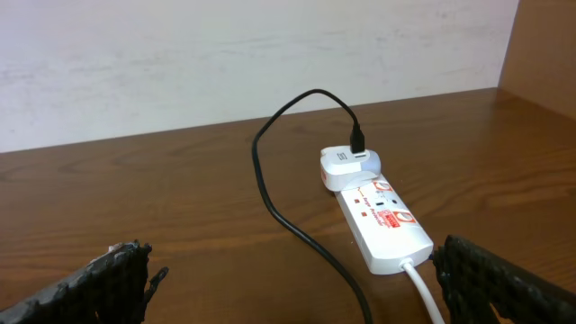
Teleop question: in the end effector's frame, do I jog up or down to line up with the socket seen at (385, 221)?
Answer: Down.
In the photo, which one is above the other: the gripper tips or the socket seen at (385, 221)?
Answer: The socket seen at (385, 221).
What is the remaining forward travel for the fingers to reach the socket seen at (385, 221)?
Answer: About 17.1 cm.
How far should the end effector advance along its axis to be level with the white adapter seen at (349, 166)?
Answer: About 23.5 cm.
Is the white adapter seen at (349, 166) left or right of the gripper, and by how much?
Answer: Right by 7.3 cm.
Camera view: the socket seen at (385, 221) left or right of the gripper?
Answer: Right.
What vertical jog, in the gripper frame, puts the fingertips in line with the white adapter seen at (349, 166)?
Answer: Down by 7.6 cm.
